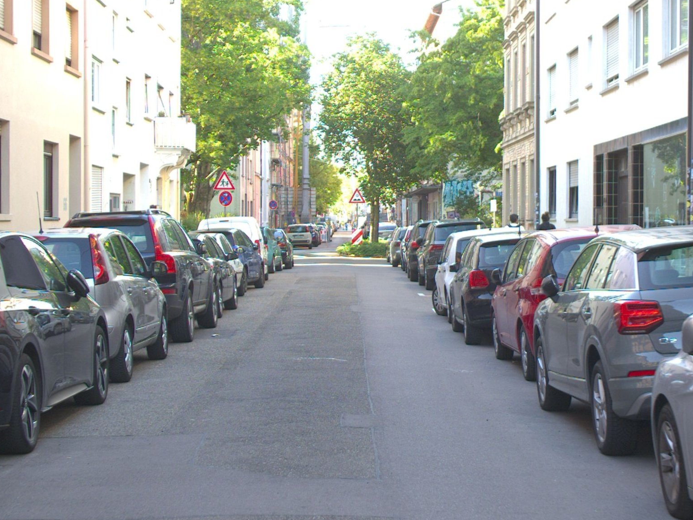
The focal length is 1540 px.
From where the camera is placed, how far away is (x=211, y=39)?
229 feet

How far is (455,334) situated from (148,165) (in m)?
26.0

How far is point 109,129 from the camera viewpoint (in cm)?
3905

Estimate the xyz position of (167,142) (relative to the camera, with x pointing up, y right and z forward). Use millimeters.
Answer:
(3817, -5882, 50687)

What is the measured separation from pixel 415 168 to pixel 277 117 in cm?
1067

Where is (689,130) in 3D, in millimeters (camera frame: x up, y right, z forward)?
(2130, 5689, 25555)

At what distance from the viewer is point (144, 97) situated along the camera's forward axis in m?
46.1

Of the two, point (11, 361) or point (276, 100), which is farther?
point (276, 100)

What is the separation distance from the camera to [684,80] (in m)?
26.3

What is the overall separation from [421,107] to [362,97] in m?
3.98

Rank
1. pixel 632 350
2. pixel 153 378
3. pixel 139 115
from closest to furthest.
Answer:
pixel 632 350, pixel 153 378, pixel 139 115

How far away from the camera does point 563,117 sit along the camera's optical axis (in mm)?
42692

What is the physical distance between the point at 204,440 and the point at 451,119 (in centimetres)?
5000

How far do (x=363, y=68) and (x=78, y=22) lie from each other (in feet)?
133

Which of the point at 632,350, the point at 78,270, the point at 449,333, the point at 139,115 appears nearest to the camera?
the point at 632,350

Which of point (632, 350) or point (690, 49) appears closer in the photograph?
point (632, 350)

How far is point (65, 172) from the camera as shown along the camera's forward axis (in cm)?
3437

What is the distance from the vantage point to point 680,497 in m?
8.37

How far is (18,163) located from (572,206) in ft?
53.4

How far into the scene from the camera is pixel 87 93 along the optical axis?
35937 mm

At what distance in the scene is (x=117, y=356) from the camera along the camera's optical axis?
13.6 metres

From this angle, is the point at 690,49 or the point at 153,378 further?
the point at 690,49

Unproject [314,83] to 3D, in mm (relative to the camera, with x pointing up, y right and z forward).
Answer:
(8608, -1567, 75688)
